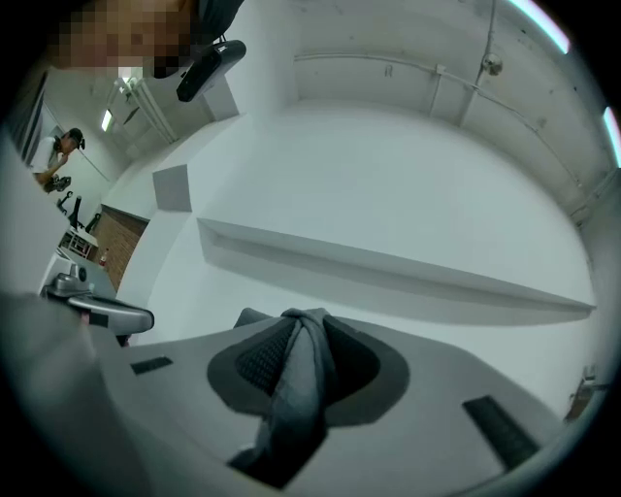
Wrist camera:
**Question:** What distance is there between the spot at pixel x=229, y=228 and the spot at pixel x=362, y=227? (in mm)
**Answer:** 472 millimetres

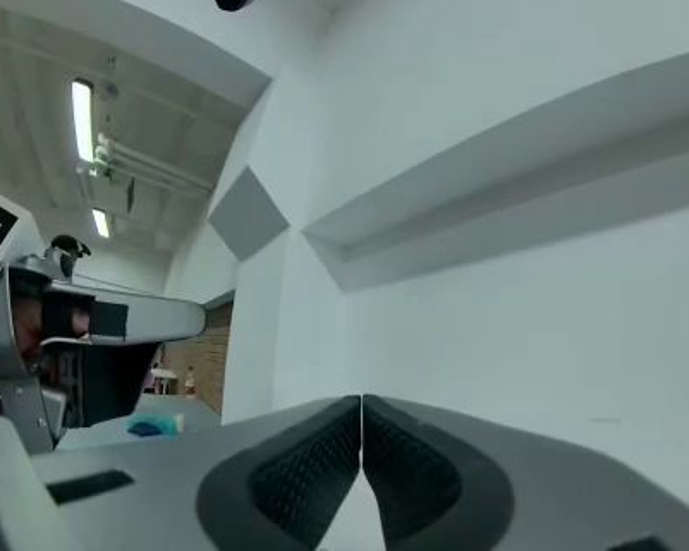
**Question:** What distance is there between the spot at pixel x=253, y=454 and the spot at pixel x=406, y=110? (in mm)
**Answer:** 581 millimetres

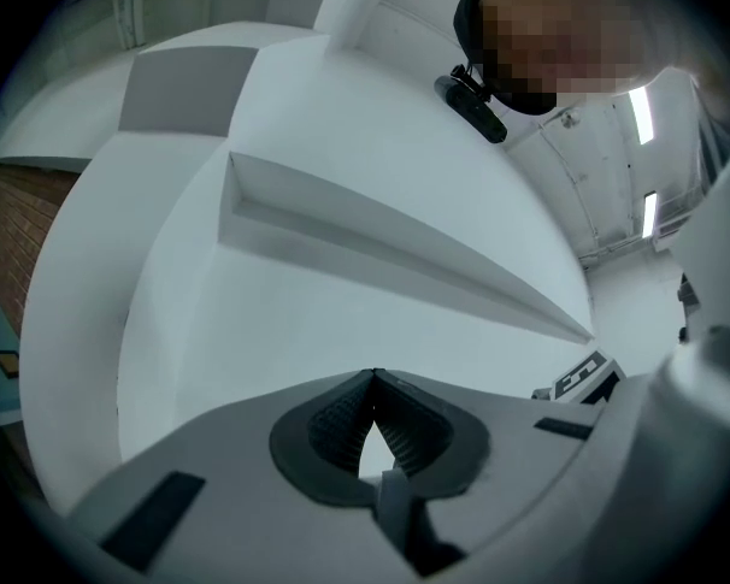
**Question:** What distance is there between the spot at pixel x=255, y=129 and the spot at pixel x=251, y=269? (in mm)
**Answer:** 331 millimetres

